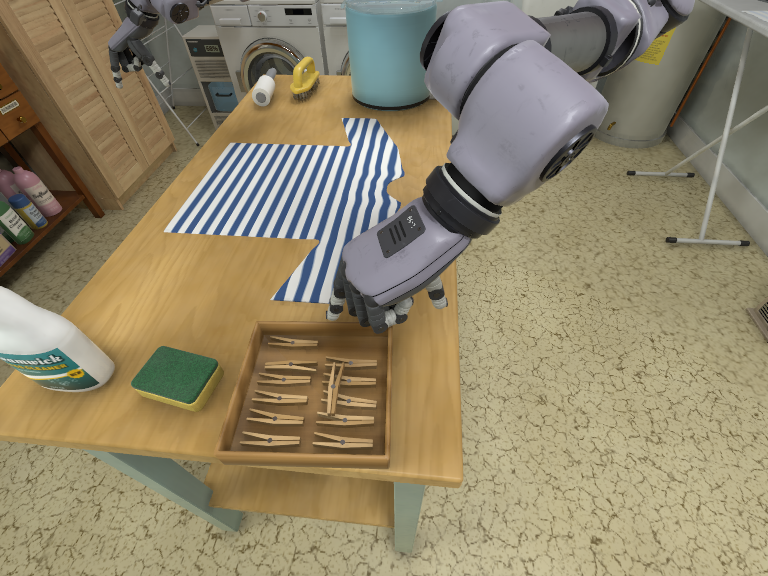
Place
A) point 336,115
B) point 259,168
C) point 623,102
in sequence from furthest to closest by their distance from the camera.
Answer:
point 623,102, point 336,115, point 259,168

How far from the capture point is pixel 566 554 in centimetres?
108.4

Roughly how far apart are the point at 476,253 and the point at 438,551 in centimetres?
128.3

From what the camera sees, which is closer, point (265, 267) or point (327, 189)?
point (265, 267)

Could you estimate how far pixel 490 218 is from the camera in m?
0.281

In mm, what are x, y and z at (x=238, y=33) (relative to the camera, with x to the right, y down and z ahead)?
(-833, -1457, 2184)

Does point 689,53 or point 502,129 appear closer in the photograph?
point 502,129

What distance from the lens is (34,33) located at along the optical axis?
65.71 inches

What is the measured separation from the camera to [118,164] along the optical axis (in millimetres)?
2172

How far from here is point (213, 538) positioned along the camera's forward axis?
113.1cm

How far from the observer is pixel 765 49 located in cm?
194.9

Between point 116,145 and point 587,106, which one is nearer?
point 587,106

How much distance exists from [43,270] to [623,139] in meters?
3.495

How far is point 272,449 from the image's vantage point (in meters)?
0.460

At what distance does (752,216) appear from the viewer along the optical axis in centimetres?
195.0

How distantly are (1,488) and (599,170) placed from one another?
3.168 meters

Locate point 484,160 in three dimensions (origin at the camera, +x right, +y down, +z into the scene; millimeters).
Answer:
(68, -86, 257)

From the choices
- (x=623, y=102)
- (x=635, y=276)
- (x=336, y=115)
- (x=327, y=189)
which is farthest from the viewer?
(x=623, y=102)

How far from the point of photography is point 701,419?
1.333 metres

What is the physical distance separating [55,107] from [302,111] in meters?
1.523

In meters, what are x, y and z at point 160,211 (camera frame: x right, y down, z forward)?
(-0.467, -0.160, 0.797)

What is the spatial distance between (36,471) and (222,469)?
0.783m

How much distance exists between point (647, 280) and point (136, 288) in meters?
1.993
